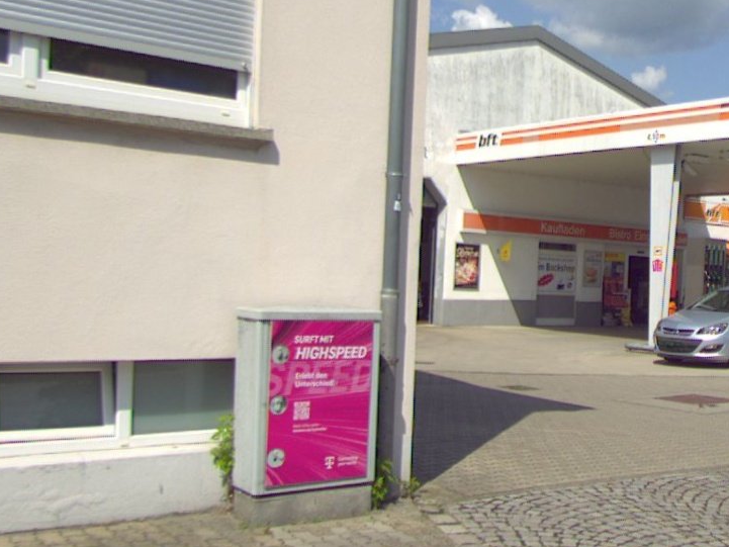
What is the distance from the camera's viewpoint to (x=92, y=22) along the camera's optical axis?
552 cm

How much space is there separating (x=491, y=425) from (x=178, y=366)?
4.51 meters

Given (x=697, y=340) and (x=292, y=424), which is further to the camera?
(x=697, y=340)

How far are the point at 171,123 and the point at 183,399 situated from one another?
58.1 inches

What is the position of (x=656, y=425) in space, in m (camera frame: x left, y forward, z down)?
(-3.01, 10.00, 1.51)

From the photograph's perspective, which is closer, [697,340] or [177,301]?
[177,301]

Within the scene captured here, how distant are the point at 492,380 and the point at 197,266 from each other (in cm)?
928

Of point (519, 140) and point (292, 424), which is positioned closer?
point (292, 424)

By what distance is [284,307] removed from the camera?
5.73 metres

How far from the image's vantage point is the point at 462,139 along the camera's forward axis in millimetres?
26585

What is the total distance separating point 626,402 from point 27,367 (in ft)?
27.0

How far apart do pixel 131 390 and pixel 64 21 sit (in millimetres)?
1876

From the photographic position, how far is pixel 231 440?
5.89 meters

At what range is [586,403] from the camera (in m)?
11.8

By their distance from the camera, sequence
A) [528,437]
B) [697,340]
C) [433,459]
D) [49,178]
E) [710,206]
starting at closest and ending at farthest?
[49,178] < [433,459] < [528,437] < [697,340] < [710,206]

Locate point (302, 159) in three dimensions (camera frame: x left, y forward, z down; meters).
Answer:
(0.34, 6.05, -0.64)

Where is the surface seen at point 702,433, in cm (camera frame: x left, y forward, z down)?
(-329, 937, 150)

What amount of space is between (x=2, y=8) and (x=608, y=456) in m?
5.28

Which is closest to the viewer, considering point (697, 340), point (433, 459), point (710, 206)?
point (433, 459)

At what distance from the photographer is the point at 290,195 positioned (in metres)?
6.00

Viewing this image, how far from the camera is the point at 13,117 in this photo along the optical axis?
5.27 metres

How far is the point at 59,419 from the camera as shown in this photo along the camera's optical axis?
5.63m

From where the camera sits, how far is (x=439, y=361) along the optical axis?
699 inches
